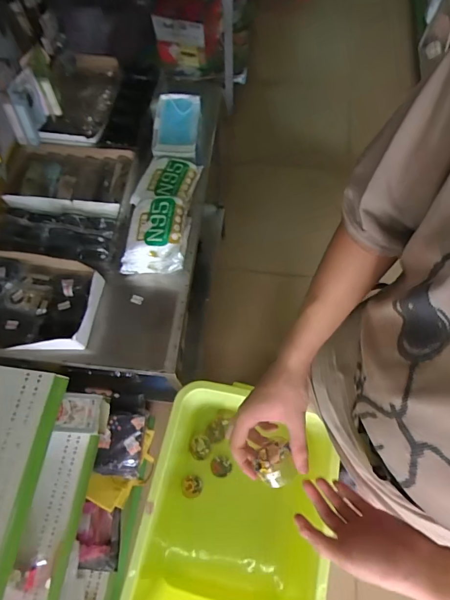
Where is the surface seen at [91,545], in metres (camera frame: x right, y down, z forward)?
(-0.396, 0.731, 1.120)

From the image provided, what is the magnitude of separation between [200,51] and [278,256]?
1119 millimetres

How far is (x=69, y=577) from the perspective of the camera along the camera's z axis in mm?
1096

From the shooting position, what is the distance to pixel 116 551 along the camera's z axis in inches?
44.50

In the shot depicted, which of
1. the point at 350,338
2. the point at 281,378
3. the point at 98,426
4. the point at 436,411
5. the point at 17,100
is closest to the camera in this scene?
the point at 436,411

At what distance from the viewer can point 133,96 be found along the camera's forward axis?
934 millimetres

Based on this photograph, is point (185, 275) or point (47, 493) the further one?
point (47, 493)

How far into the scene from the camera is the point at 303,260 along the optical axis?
180.5 centimetres

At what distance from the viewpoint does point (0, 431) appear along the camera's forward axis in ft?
2.278

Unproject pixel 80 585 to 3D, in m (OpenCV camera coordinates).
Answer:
(-0.422, 0.836, 1.103)

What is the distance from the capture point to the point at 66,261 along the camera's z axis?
781 millimetres

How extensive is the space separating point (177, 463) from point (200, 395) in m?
0.278

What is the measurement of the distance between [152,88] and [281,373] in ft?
2.764

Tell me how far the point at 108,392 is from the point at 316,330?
0.913 m

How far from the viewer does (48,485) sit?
91.6 cm

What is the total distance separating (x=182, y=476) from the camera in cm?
103.8

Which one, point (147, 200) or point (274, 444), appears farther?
point (147, 200)

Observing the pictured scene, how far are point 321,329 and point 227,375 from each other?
1016mm

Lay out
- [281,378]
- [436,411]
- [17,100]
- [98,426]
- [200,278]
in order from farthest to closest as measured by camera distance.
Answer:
[200,278] → [98,426] → [17,100] → [281,378] → [436,411]

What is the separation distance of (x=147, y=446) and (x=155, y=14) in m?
1.928

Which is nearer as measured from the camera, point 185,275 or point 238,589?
point 185,275

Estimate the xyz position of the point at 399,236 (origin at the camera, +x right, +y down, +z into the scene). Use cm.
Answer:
(19.8, -7.2, 42.7)

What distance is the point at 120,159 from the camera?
89.5 cm
